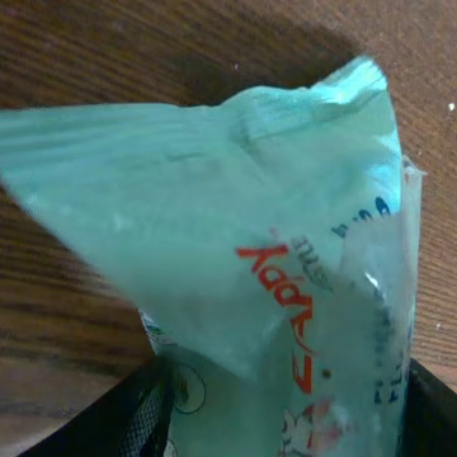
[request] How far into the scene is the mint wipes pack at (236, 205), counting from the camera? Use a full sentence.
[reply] From the lens, the mint wipes pack at (236, 205) is about 0.081 m away.
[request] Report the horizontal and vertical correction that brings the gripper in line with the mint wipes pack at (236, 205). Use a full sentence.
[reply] Centering the claw on the mint wipes pack at (236, 205) means moving it 0.008 m to the left and 0.041 m up.
